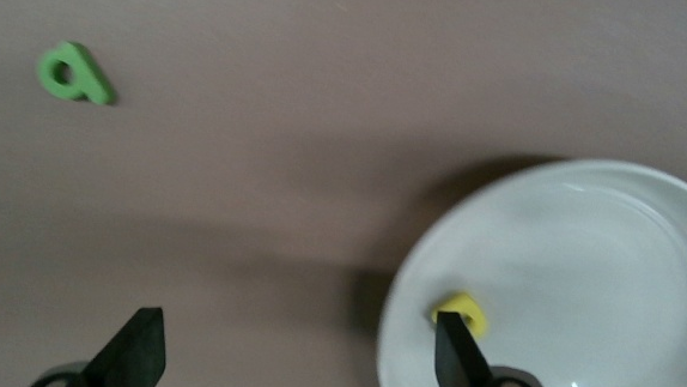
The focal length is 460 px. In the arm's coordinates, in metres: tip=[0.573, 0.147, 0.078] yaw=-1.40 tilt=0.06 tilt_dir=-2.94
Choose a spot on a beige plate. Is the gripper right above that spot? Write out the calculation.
Beige plate: pixel (595, 258)
Spot straight below the gripper: (312, 238)
Gap right in the picture ≈ 0.151 m
Gap up in the picture ≈ -0.013 m
Picture right, in the arm's axes = (cos(yaw), sin(yaw)) = (cos(-1.40), sin(-1.40)) = (0.170, -0.985)
Picture up, in the arm's axes = (-sin(yaw), cos(yaw)) = (0.985, 0.170)
Move = gap right × picture right + gap up × picture up = 0.151 × (0.170, -0.985) + (-0.013) × (0.985, 0.170) = (0.013, -0.151) m
Target = tip + move = (0.573, 0.147) + (0.013, -0.151) = (0.586, -0.004) m
Distance to move = √(0.013² + (-0.151)²) = 0.152 m
Lined up (within 0.02 m)? 0.152 ≥ 0.02, so no
